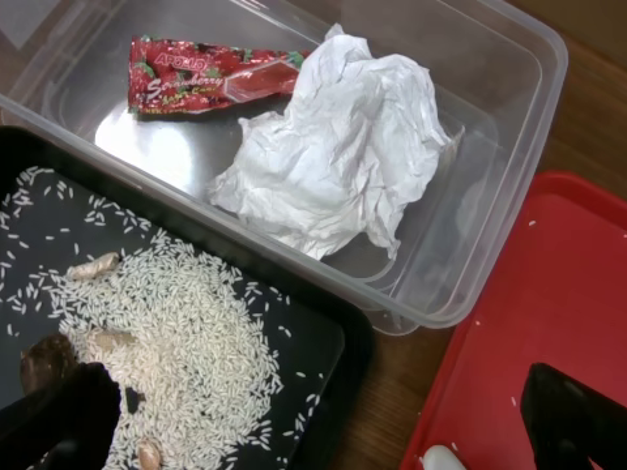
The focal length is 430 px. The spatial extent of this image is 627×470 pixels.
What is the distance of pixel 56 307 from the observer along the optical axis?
0.890ft

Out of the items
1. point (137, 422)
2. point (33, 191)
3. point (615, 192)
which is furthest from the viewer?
point (615, 192)

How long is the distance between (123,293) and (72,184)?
3.27 inches

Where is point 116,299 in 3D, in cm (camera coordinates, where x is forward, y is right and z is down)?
(27.6, -12.7, 4.2)

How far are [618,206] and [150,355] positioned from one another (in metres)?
0.357

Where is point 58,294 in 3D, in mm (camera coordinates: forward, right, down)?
(273, -164, 38)

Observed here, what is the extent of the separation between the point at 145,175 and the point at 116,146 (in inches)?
4.90

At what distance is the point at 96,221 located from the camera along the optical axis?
286 mm

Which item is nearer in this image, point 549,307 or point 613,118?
point 549,307

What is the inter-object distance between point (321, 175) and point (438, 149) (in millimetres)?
92

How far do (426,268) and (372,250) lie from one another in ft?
0.132

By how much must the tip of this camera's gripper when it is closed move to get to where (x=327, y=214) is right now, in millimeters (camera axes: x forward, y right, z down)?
(177, 8, -47)

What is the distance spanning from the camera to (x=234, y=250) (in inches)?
11.16

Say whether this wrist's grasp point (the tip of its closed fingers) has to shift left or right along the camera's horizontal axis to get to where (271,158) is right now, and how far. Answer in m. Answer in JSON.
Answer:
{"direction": "left", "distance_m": 0.027}

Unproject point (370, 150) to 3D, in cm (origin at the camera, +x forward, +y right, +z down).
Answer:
(29.1, 3.9, -5.8)

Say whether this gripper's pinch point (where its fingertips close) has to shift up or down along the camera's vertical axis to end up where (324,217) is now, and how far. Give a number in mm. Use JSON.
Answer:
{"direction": "up", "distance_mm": 45}

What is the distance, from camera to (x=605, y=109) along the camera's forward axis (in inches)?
14.06

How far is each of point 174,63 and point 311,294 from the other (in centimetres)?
19.1

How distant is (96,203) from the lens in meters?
0.288

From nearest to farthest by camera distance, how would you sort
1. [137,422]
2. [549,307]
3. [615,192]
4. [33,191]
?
[137,422], [33,191], [549,307], [615,192]

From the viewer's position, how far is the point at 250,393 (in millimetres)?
274

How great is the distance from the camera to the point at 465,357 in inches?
11.63

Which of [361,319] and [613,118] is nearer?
[361,319]

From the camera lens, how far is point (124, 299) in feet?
0.908

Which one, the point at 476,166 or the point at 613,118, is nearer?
the point at 476,166

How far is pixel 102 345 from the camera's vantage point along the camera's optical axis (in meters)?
0.266

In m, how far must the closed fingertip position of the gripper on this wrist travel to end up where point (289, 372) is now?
0.194
